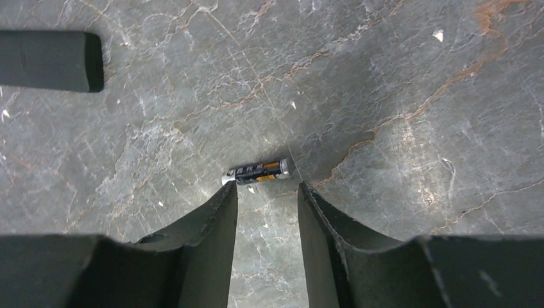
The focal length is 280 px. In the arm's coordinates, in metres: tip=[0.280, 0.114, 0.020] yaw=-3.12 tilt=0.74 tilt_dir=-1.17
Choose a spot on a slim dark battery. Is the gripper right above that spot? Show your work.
Slim dark battery: at (276, 169)
Going straight down, the gripper lands at: (271, 182)
Error right in the picture ≈ 0.003 m
Error up in the picture ≈ 0.008 m
Picture right, in the arm's axes = (cos(yaw), sin(yaw)) = (cos(-3.12), sin(-3.12)) = (-1.000, -0.022)
Picture up, in the arm's axes = (-sin(yaw), cos(yaw)) = (0.022, -1.000)
Move = error right × picture right + error up × picture up = 0.003 × (-1.000, -0.022) + 0.008 × (0.022, -1.000) = (-0.003, -0.008) m
Target = tip + move = (0.280, 0.114) + (-0.003, -0.008) = (0.277, 0.106) m
Length of the move = √((-0.003)² + (-0.008)²) = 0.009 m
Lined up (within 0.02 m)? 0.009 < 0.02, so yes
